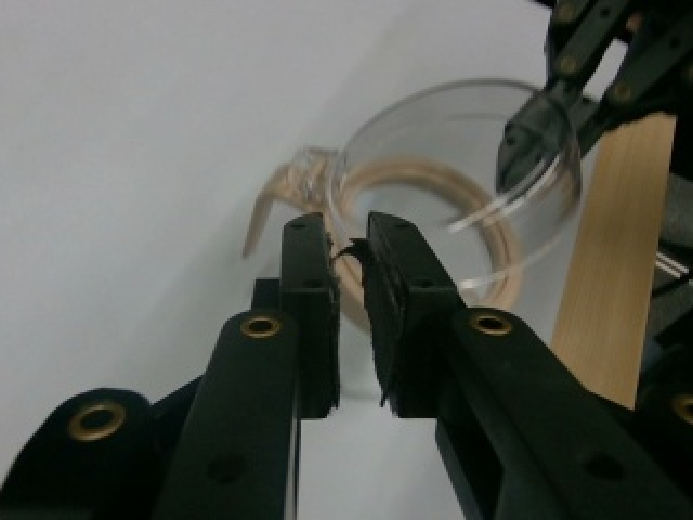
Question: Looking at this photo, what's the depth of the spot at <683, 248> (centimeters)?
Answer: Around 123.4cm.

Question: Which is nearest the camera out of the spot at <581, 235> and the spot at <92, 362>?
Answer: The spot at <92, 362>.

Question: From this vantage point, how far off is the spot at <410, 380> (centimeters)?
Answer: Around 8.6cm.

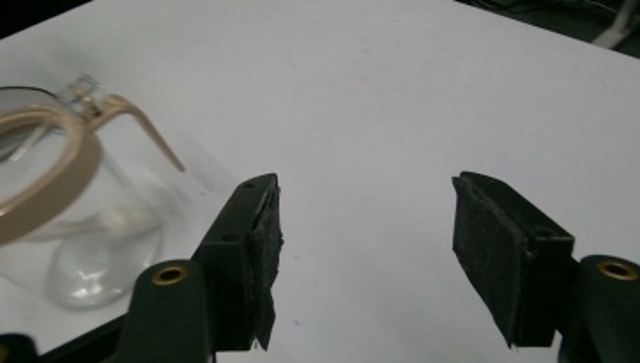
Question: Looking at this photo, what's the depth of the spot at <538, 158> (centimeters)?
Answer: Around 26.5cm.

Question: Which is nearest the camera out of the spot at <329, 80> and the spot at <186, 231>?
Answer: The spot at <186, 231>.

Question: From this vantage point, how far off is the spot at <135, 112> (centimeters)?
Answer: Around 21.6cm.

